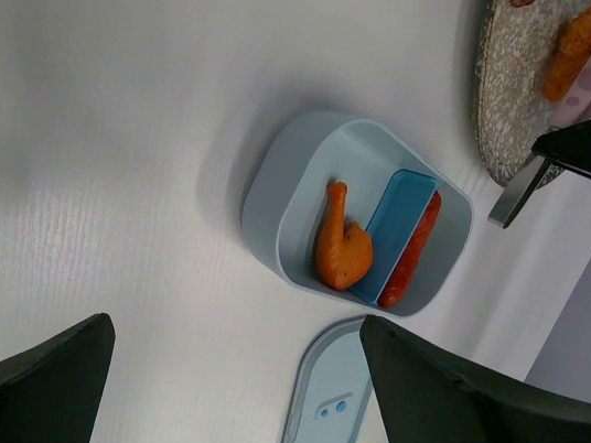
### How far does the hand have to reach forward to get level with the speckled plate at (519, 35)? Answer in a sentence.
Along the tool axis, the speckled plate at (519, 35) sits beyond the tool tip by 10.1 in.

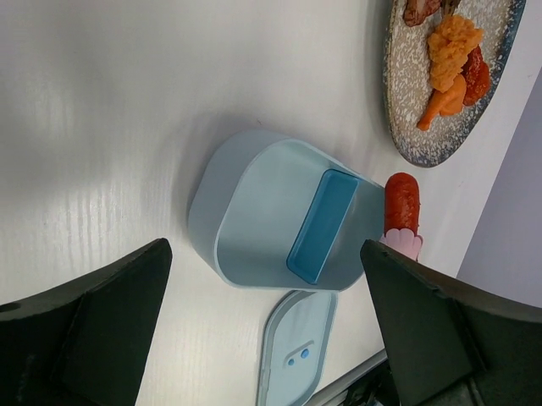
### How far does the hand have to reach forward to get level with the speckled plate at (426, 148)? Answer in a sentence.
Along the tool axis, the speckled plate at (426, 148) sits beyond the tool tip by 8.3 in.

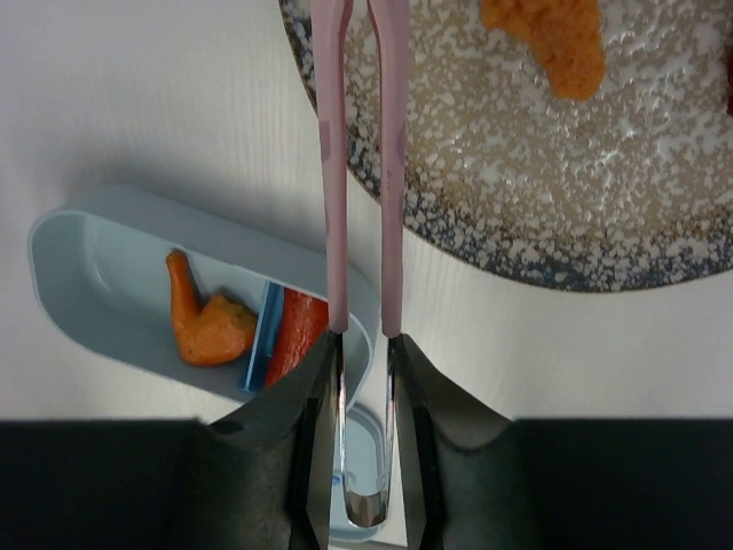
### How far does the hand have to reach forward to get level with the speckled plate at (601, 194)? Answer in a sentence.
Along the tool axis, the speckled plate at (601, 194) sits beyond the tool tip by 3.1 in.

